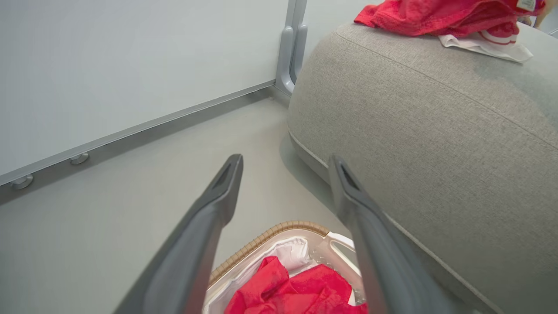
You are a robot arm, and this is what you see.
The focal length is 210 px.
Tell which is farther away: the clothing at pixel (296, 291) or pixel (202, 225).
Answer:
The clothing at pixel (296, 291), it's more distant.
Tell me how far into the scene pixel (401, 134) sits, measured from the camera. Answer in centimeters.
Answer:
Approximately 29.1 centimeters.
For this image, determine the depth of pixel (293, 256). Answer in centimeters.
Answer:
29.6 centimeters or so.
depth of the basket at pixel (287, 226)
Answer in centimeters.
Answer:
It's 28.8 centimeters away.
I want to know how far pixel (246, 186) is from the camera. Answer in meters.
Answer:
Depth: 0.495 meters.
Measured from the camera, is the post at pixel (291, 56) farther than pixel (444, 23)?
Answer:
Yes
